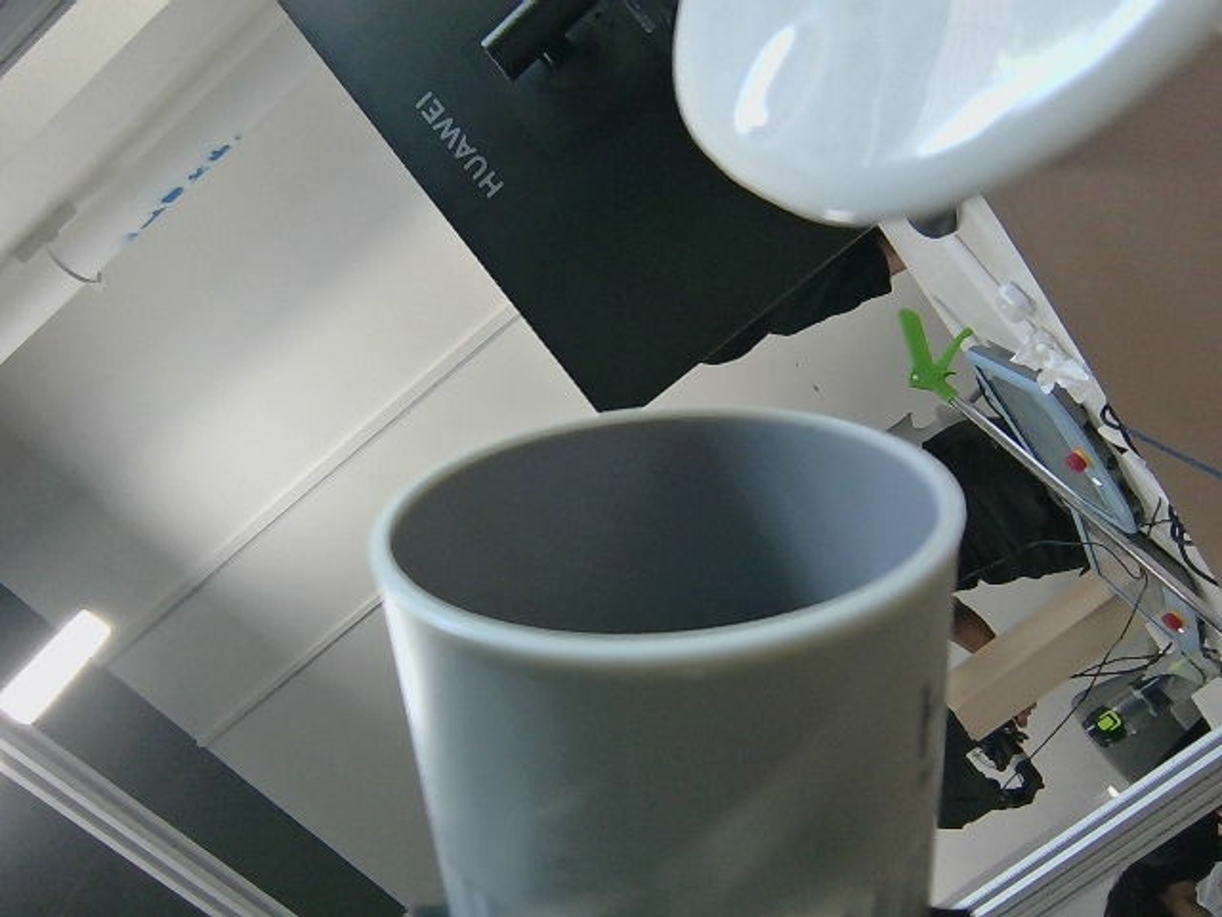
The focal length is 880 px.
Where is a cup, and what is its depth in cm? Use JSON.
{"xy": [642, 568], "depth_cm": 14.6}
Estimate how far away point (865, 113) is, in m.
0.094
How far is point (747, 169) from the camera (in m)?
0.110
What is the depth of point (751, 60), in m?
0.113
